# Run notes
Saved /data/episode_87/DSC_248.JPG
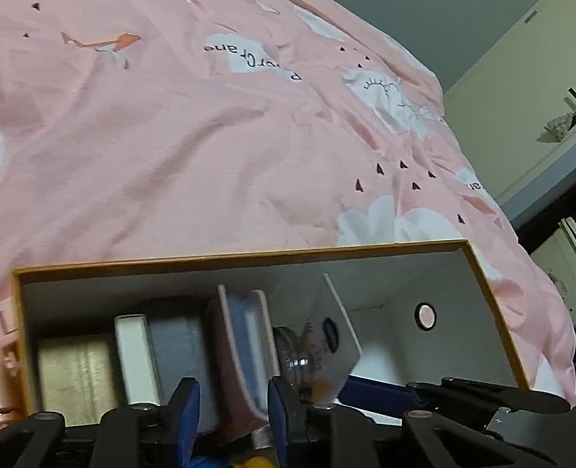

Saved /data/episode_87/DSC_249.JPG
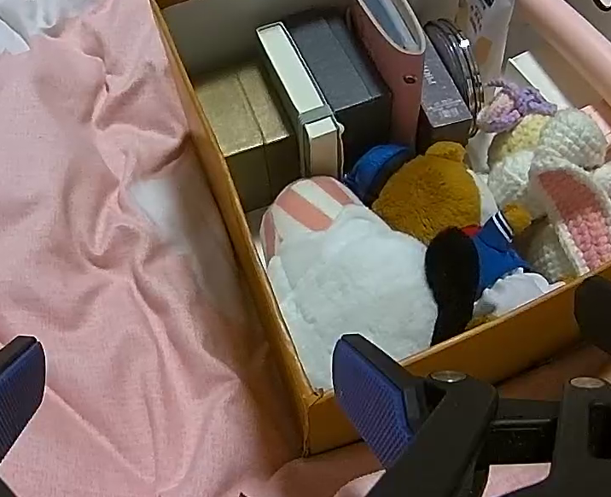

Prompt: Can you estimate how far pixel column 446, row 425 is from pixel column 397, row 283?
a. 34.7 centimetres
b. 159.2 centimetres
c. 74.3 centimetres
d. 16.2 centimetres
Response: d. 16.2 centimetres

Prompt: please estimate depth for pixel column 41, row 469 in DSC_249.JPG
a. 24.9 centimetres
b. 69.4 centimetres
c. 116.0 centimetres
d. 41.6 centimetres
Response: a. 24.9 centimetres

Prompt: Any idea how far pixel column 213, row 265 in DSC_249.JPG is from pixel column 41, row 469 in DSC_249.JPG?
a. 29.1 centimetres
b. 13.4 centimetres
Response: b. 13.4 centimetres

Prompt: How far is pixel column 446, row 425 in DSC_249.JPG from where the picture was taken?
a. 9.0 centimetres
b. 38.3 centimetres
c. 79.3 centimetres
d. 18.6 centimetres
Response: a. 9.0 centimetres

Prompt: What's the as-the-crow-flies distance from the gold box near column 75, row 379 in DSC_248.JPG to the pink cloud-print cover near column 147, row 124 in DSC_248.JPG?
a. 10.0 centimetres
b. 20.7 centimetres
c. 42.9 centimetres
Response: b. 20.7 centimetres

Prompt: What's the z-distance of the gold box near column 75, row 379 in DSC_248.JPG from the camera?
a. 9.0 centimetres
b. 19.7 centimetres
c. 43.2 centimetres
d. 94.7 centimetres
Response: b. 19.7 centimetres

